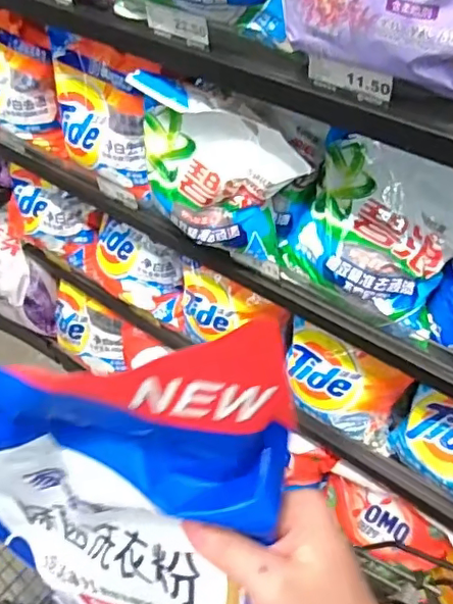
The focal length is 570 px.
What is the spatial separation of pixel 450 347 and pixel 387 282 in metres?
0.115

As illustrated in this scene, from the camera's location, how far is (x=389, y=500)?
1.101m

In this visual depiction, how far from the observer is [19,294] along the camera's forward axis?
1.556m

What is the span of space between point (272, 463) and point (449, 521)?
887 mm

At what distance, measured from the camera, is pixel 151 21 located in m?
0.687

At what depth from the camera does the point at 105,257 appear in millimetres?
1206

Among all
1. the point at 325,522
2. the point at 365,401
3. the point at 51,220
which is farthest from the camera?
the point at 51,220

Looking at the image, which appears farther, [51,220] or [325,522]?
[51,220]

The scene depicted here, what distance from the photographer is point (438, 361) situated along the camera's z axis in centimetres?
75.3

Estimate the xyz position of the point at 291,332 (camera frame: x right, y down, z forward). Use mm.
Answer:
(116, 54, 1031)

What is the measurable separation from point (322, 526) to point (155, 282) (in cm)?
94.7

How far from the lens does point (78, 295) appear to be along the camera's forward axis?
1.459 metres

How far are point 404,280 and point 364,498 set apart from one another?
1.893ft

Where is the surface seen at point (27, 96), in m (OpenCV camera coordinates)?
(-0.347, -0.357, 1.006)

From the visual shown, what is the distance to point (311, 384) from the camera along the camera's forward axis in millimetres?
983

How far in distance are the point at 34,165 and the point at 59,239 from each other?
0.597ft

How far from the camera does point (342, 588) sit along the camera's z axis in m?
0.246

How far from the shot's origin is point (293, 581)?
0.242 meters

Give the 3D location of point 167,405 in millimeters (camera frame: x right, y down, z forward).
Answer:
(-23, 40, 219)

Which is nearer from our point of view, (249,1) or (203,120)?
(249,1)

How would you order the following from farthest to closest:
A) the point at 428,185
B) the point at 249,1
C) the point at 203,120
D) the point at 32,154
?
the point at 32,154 → the point at 203,120 → the point at 428,185 → the point at 249,1

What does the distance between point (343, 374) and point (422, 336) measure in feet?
0.682

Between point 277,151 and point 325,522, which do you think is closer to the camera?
point 325,522
